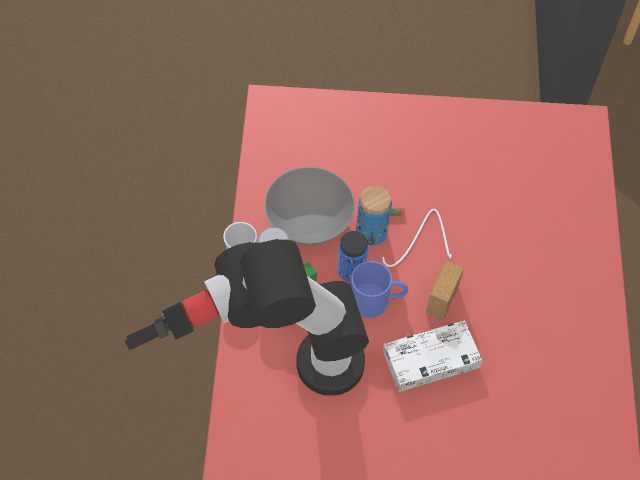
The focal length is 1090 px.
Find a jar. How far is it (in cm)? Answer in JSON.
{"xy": [374, 214], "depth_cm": 223.5}
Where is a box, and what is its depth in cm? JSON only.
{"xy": [444, 290], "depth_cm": 219.7}
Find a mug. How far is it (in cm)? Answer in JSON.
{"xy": [374, 288], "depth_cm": 228.9}
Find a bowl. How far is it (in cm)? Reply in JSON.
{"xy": [310, 205], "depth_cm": 238.9}
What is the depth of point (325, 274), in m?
2.31
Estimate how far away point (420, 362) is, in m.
2.17
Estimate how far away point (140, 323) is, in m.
3.07
